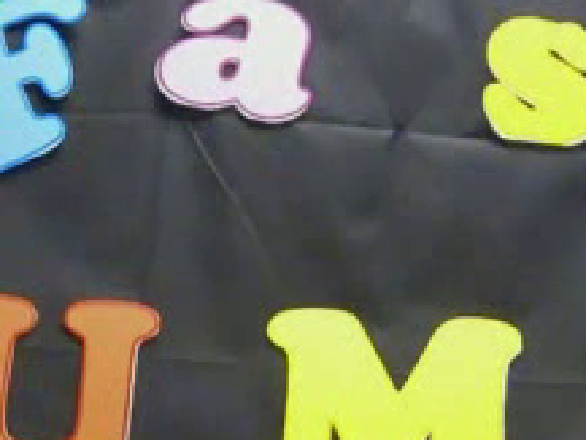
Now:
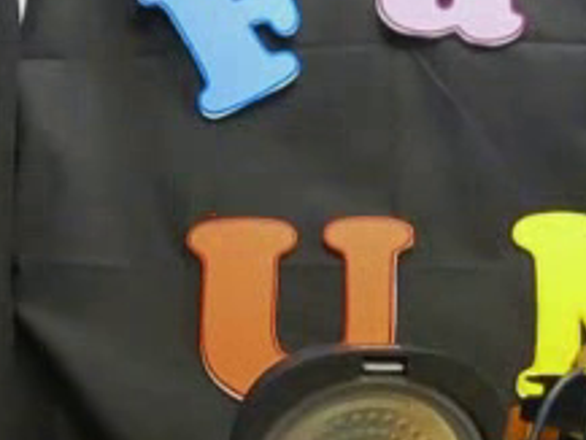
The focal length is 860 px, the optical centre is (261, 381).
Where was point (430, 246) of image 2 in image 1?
[176, 336]
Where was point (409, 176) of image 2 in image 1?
[162, 259]
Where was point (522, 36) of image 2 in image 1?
[306, 114]
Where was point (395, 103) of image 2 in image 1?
[159, 179]
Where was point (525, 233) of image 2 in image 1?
[280, 329]
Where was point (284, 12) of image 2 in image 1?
[58, 72]
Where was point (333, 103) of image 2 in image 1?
[94, 175]
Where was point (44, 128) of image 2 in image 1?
out of view
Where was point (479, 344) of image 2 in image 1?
out of view
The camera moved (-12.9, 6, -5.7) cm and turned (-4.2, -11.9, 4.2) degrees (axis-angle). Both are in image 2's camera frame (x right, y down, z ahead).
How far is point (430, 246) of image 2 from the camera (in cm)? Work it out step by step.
Match in image 1: (176, 336)
Lens distortion: too large to triangulate
Depth ~ 115.2 cm
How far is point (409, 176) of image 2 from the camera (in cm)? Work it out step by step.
Match in image 1: (162, 259)
Lens distortion: too large to triangulate
Depth ~ 116.2 cm
